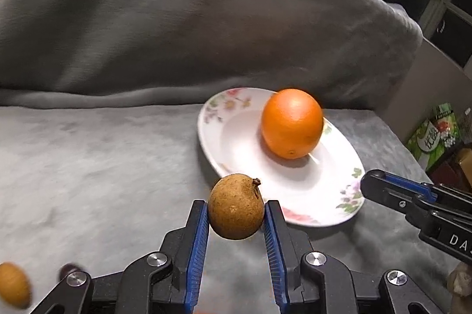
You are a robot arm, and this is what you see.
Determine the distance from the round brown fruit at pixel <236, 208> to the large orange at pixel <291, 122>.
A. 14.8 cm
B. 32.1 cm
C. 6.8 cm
A. 14.8 cm
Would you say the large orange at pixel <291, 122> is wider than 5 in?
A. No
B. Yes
A. No
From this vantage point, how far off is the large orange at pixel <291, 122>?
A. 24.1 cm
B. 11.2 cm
A. 24.1 cm
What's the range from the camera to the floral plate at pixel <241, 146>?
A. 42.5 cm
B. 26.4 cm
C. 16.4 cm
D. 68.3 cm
B. 26.4 cm
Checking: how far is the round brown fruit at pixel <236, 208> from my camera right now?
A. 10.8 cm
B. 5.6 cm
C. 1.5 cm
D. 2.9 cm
A. 10.8 cm
